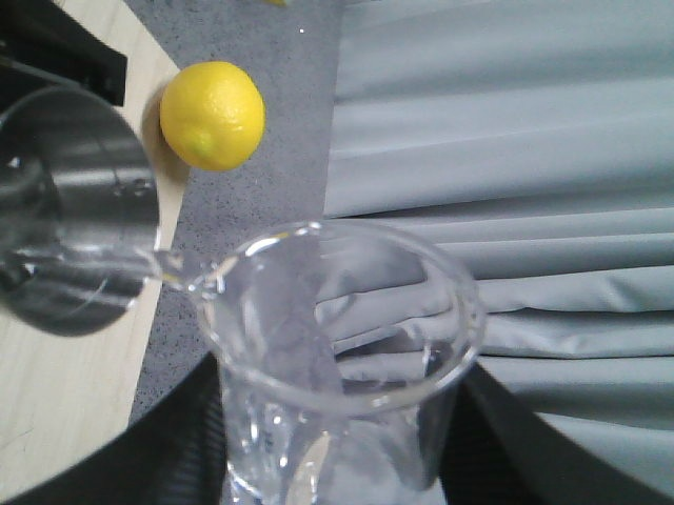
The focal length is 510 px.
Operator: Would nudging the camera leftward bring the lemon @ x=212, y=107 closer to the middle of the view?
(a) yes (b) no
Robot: a
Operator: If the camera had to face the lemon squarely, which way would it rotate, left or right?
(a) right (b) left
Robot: b
